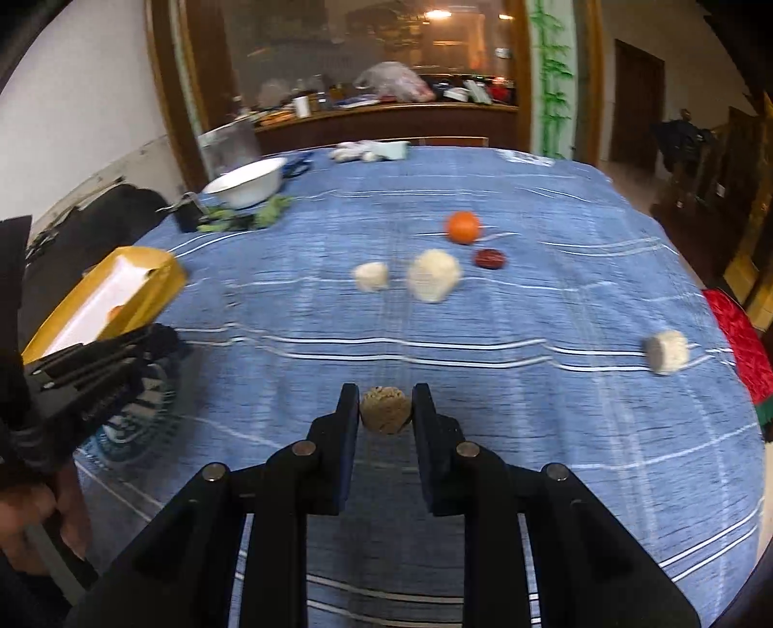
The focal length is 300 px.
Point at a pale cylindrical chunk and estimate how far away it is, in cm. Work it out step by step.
Location: (436, 271)
Edge pixels: (416, 297), (448, 254)
Size in pixels = sqrt((448 - 416)^2 + (297 - 254)^2) = 54 px
Real size ≈ 4.2 cm
Distance from the camera = focal length * real size / size in pixels = 300 * 4.2 / 54 = 23.3 cm
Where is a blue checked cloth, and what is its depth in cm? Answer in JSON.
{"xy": [532, 354], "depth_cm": 18.2}
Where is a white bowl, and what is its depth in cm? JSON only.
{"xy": [250, 184], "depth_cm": 40.2}
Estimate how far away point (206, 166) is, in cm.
120.1
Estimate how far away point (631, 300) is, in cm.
19.2
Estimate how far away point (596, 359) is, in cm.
17.0
